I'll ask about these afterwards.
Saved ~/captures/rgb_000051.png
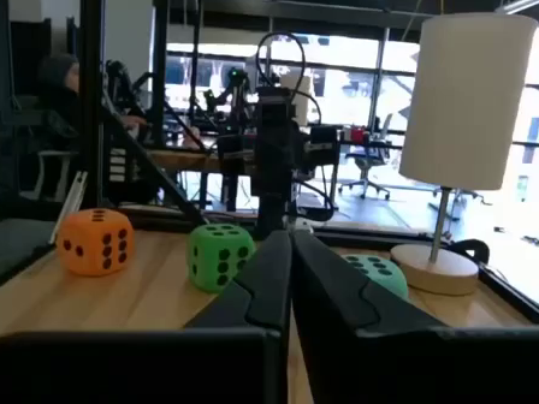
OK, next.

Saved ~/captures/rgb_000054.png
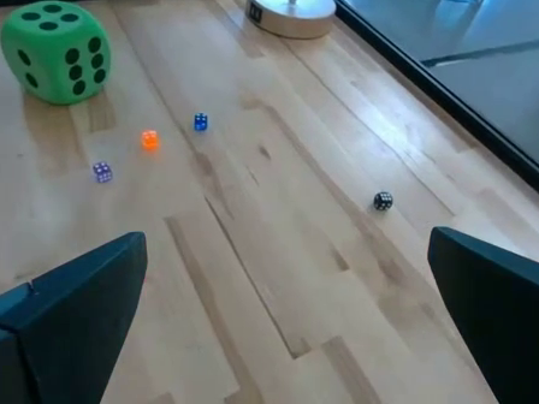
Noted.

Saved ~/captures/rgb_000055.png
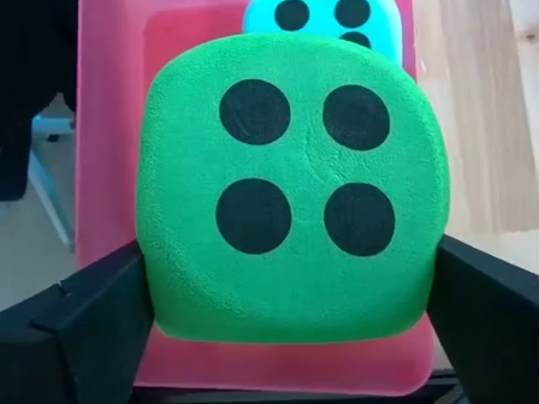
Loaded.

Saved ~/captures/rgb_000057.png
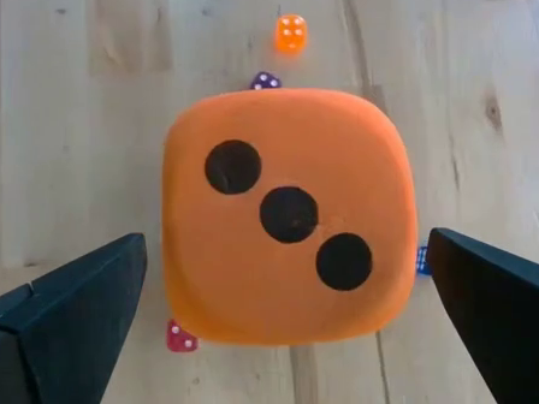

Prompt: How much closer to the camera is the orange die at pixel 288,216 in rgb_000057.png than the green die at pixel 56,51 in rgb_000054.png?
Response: 25.8 centimetres

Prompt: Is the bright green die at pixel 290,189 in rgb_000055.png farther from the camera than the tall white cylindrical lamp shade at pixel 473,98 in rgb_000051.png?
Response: no

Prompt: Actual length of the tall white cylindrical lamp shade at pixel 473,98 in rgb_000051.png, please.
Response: 23.8 centimetres

